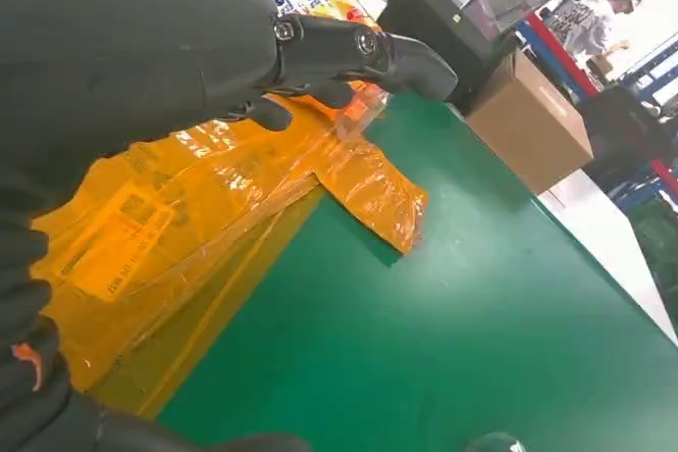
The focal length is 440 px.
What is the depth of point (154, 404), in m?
0.228
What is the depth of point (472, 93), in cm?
84.6
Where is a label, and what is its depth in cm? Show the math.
Pixel: (106, 255)
Edges: (90, 224), (143, 260)
Apparent size = sqrt((143 - 90)^2 + (260 - 224)^2) = 64 px
True size ≈ 3.6 cm
Depth = focal length * true size / apparent size = 440 * 3.6 / 64 = 24.8 cm
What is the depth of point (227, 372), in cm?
26.3
